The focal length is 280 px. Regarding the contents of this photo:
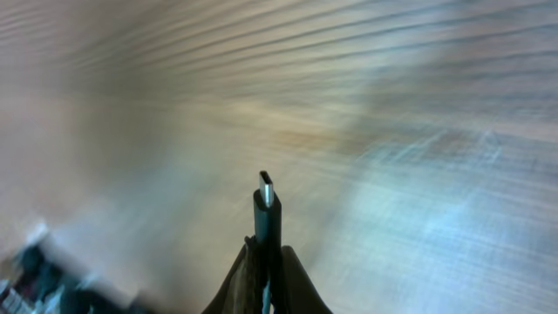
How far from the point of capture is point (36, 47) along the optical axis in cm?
28.0

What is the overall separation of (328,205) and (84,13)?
23.7cm

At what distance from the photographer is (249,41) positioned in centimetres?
15.9

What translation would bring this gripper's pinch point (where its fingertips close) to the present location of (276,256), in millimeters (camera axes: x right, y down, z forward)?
(0, -5, -11)

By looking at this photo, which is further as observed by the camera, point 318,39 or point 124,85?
point 124,85

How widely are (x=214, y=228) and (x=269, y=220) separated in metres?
0.193

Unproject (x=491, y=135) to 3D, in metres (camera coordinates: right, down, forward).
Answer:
(0.092, -0.009, 0.121)

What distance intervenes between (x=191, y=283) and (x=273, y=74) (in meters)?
0.285

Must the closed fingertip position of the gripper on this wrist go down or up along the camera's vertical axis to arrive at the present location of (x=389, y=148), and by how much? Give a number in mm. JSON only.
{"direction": "up", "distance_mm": 39}

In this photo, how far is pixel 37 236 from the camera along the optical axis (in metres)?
0.622

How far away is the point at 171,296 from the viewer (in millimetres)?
391

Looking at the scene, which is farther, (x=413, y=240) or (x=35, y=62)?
(x=35, y=62)

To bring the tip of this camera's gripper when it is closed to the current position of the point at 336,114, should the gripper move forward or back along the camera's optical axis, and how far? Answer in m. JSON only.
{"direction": "forward", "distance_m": 0.058}

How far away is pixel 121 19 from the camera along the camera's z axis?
0.203 meters

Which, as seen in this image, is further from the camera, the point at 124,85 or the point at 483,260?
the point at 124,85

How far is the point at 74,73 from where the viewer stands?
0.872ft

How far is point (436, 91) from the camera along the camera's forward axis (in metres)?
0.124

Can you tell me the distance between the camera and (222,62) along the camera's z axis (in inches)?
6.89

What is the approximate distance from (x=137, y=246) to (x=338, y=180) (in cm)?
31.8

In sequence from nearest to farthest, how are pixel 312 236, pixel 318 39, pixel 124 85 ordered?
pixel 318 39
pixel 312 236
pixel 124 85

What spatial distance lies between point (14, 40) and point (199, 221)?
0.905 ft

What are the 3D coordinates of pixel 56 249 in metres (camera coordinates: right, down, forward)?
(-0.472, 0.199, 0.600)

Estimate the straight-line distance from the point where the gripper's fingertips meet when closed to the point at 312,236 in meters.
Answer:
0.112

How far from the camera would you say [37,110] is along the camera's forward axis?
345 mm

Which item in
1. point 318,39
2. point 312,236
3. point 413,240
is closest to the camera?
point 318,39

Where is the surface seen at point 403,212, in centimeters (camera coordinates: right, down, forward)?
(7.1, 3.1, 15.8)

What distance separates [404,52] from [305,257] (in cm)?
15.7
